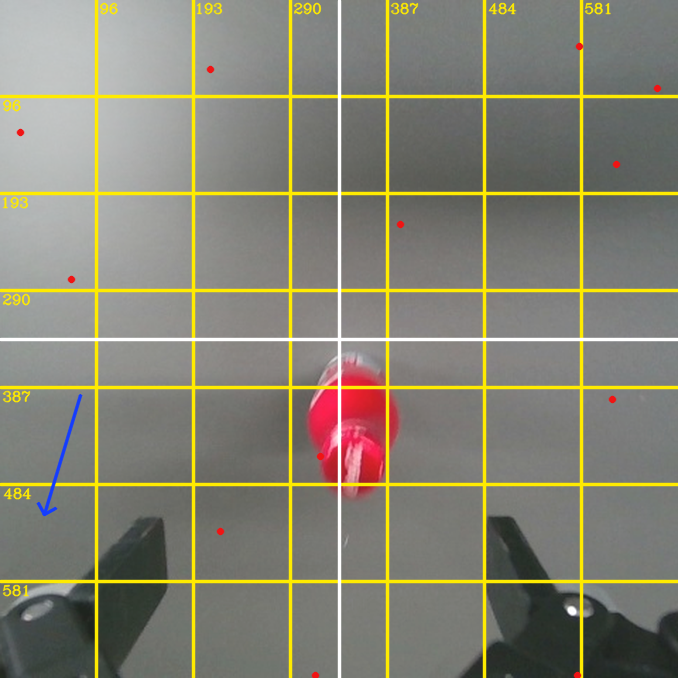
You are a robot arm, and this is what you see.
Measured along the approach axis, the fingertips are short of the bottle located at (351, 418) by 11.1 cm.
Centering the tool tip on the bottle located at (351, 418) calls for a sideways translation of 0.8 cm to the right.
